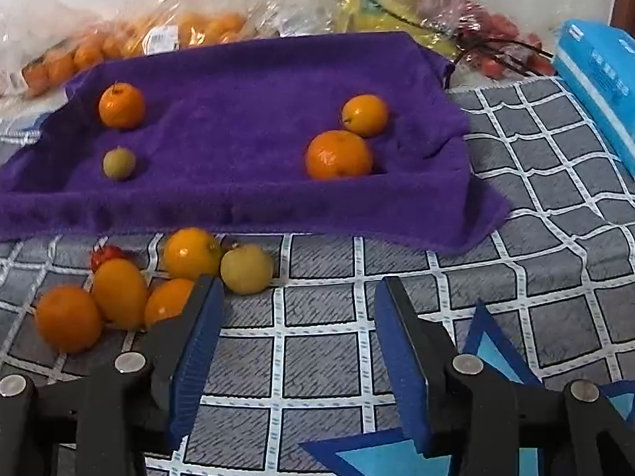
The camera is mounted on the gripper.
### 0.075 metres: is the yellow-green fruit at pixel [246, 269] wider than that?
No.

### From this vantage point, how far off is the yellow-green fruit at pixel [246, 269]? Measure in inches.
Looks like 8.4 inches.

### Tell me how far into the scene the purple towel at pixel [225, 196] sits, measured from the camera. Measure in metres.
Somewhere near 0.234 metres.

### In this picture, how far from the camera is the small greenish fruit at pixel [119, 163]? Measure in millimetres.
290 millimetres.

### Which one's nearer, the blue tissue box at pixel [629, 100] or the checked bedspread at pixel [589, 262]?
Closer: the checked bedspread

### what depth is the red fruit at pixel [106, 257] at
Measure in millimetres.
The camera is 228 millimetres from the red fruit at pixel [106, 257].

